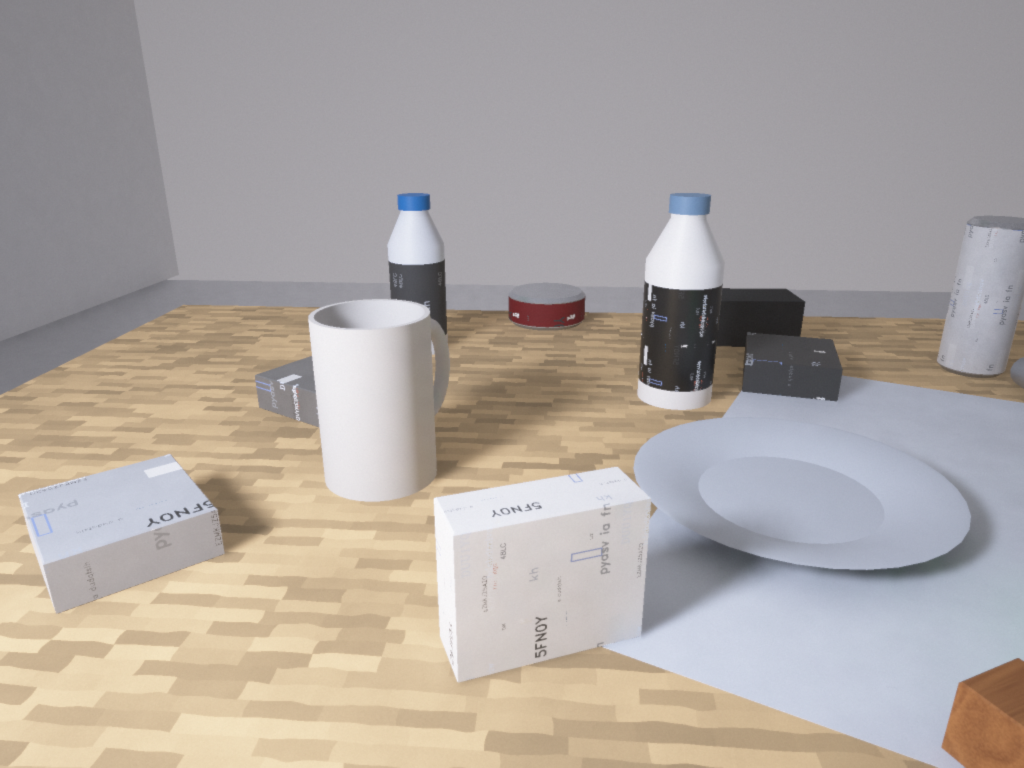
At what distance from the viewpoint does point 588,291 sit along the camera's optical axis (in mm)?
4859

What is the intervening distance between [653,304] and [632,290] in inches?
174.28

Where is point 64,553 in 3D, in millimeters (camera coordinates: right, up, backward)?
(-206, -78, -333)

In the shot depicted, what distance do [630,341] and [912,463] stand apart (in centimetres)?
33.0

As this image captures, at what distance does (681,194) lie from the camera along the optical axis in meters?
0.541

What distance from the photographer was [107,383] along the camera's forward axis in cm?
62.5

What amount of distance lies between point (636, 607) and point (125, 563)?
0.244 metres

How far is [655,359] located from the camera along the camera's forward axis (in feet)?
1.845

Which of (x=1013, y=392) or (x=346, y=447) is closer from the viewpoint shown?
(x=346, y=447)

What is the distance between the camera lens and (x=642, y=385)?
22.90 inches

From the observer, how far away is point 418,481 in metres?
0.443

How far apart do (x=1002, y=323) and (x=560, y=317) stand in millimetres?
396

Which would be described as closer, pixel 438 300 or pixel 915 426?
pixel 915 426

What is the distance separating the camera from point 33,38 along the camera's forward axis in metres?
3.944

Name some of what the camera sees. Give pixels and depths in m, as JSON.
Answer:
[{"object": "box", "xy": [119, 530], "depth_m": 0.352}]

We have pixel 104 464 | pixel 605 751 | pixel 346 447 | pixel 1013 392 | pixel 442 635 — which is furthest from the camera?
pixel 1013 392

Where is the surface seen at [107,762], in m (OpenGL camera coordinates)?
(-0.145, -0.136, -0.260)

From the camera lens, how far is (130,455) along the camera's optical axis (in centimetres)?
49.3
